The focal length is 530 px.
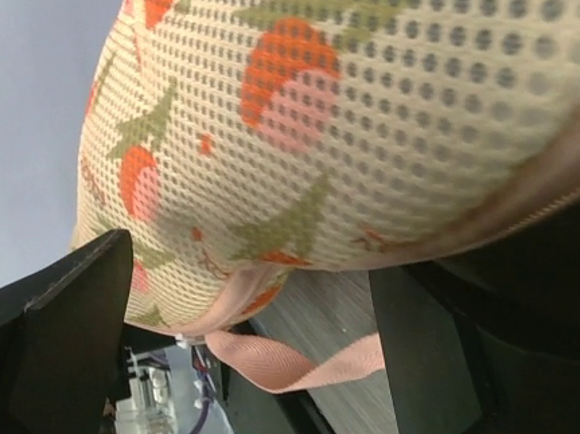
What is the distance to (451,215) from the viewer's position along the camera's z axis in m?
0.08

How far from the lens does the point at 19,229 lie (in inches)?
27.25

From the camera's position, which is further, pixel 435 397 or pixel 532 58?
pixel 435 397

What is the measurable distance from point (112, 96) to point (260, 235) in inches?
3.04

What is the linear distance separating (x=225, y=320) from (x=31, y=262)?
63.7 cm

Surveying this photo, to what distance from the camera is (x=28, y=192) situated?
0.68m

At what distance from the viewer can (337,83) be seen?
84mm

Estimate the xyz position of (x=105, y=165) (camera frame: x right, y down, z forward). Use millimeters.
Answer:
(-60, -17, 168)

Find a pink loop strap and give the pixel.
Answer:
(292, 355)

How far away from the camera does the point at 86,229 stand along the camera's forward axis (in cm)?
19.8

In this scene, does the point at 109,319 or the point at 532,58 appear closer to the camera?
the point at 532,58

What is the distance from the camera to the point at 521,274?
0.12 metres

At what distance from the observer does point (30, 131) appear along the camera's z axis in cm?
65.2

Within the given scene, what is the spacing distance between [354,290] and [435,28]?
5.61 inches

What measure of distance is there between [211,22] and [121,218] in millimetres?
83

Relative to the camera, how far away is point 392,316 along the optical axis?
130mm

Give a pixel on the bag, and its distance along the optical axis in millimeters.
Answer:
(364, 63), 79 millimeters

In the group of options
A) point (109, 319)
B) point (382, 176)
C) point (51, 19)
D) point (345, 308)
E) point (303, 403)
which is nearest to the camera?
point (382, 176)

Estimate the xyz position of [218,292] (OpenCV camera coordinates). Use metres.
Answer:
(-0.021, 0.022, 0.158)
